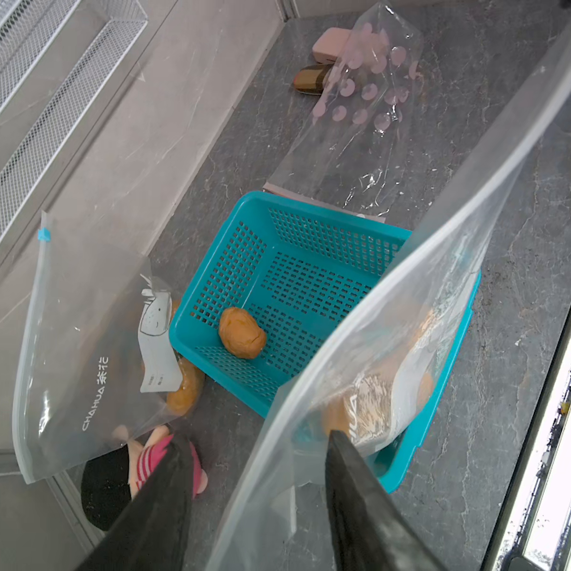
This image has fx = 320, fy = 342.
**Question:** How far does the arm still need to advance before the fingertips are even with the white label near column 162, row 377?
**Answer:** 25.7 centimetres

**Question:** Which way should I jog the tool to line it up with the white label near column 162, row 377, left or right?
**Answer:** left

